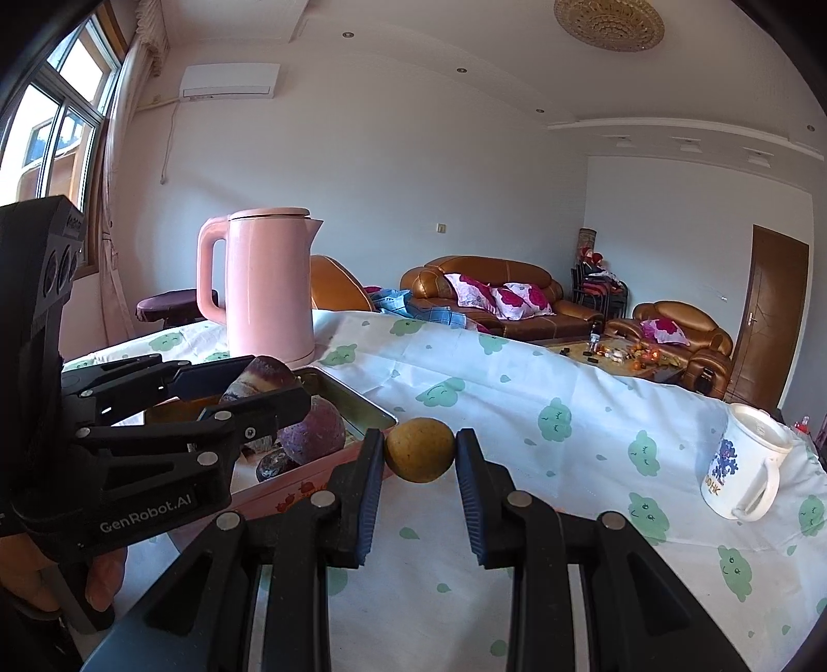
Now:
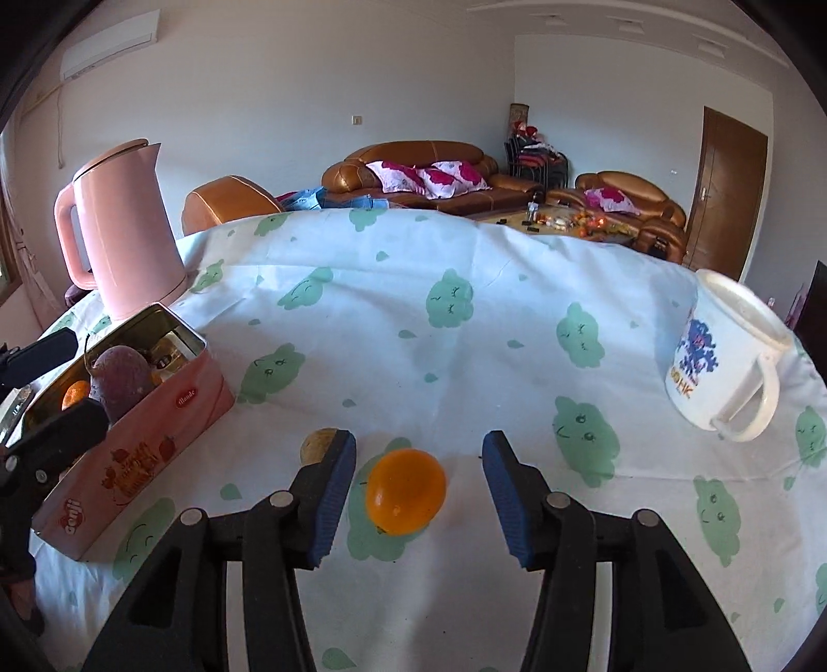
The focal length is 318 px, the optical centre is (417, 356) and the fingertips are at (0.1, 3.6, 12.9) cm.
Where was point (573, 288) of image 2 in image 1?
[642, 419]
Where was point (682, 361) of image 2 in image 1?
[714, 470]
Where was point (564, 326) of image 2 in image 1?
[633, 447]
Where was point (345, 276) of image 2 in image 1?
[475, 389]
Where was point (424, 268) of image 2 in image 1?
[537, 393]
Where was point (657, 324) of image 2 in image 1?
[698, 446]
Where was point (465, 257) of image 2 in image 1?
[568, 390]
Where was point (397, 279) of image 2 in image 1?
[517, 399]
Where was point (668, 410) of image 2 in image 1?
[702, 505]
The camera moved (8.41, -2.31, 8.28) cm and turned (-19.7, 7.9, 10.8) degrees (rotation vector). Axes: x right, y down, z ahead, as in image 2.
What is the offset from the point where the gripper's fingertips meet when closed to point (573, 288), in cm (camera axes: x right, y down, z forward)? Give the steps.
Same point in image 1: (642, 419)
Lens distortion: too large to triangulate
Depth by eye ≈ 25.9 cm
Right of the camera ≈ 14.2 cm
Down from the camera ≈ -6.2 cm
Offset = (right, down, depth) - fingertips = (14.2, -6.2, 25.9) - (0.1, 3.6, 12.9) = (14.1, -9.8, 13.0) cm
Would the fingertips close on that exact spot? no
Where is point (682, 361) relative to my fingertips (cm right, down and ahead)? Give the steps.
Same point in image 1: (714, 470)
Lens distortion: too large to triangulate
Depth by eye ≈ 17.6 cm
Right of the camera ≈ 19.8 cm
Down from the camera ≈ 0.4 cm
Offset = (right, down, depth) - fingertips = (19.8, 0.4, 17.6) - (0.1, 3.6, 12.9) = (19.7, -3.2, 4.7) cm
Would the fingertips close on that exact spot? no
